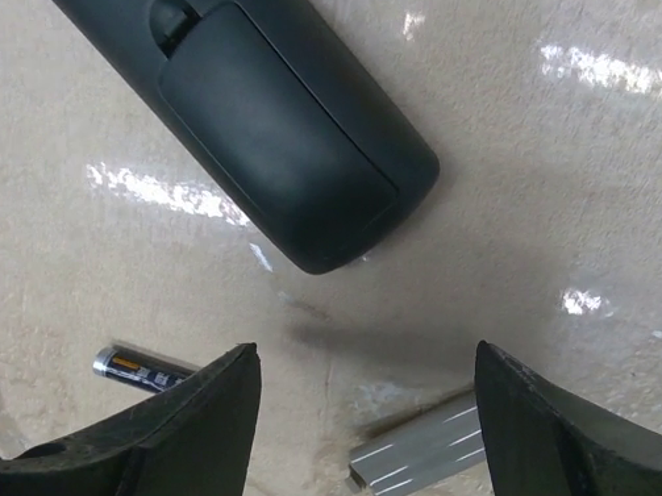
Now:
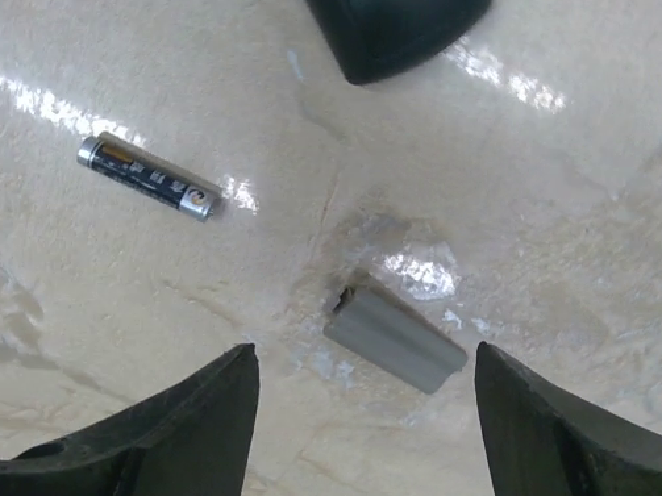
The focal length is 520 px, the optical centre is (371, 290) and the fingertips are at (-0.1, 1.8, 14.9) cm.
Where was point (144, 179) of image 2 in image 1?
[151, 381]
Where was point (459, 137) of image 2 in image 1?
[449, 298]
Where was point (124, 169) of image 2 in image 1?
[133, 375]
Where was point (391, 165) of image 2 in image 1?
[382, 335]
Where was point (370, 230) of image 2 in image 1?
[378, 399]
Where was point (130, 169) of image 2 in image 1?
[138, 374]
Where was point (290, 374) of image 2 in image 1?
out of view
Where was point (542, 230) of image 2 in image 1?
[576, 380]
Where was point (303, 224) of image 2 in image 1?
[309, 400]
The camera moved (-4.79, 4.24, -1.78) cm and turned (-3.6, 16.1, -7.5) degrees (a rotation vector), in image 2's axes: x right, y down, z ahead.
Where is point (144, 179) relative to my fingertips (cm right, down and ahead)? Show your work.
Same point in image 1: (151, 381)
Lens distortion: small
With the camera's turn undone = (151, 381) rotated by (3.6, -16.1, 7.5) degrees = (-58, 316)
Parallax in x = -58 - 144 = -202 px
Pixels from centre = -58 - 371 = -429 px
Depth = (focal length · move right - pixels from centre · move ahead) / parallax = (520 · (-4.79) - (-429) · (-1.78)) / (-202) = (-2490.8 - 763.62) / (-202) = -3254.42 / (-202) = 16.1 cm
Right of the camera = (x - centre x) · depth / focal length = (144 - 371) · 16.1 / 520 = -7.0 cm
Down from the camera = (y - centre y) · depth / focal length = (179 - 290) · 16.1 / 520 = -3.4 cm
From the fingertips = (right, down, depth) - fingertips = (-7.0, -3.4, 16.1) - (-0.1, 1.8, 14.9) = (-6.9, -5.2, 1.2) cm
Between the fingers? no
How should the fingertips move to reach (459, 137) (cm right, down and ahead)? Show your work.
Same point in image 1: (449, 298)
Lens distortion: small
With the camera's turn undone = (449, 298) rotated by (3.6, -16.1, 7.5) degrees = (303, 266)
Parallax in x = 303 - 459 = -156 px
Pixels from centre = 303 - 371 = -68 px
Depth = (focal length · move right - pixels from centre · move ahead) / parallax = (520 · (-4.79) - (-68) · (-1.78)) / (-156) = (-2490.8 - 121.04) / (-156) = -2611.84 / (-156) = 16.7 cm
Right of the camera = (x - centre x) · depth / focal length = (459 - 371) · 16.7 / 520 = 2.8 cm
Down from the camera = (y - centre y) · depth / focal length = (137 - 290) · 16.7 / 520 = -4.9 cm
From the fingertips = (right, down, depth) - fingertips = (2.8, -4.9, 16.7) - (-0.1, 1.8, 14.9) = (2.9, -6.7, 1.8) cm
Between the fingers? no
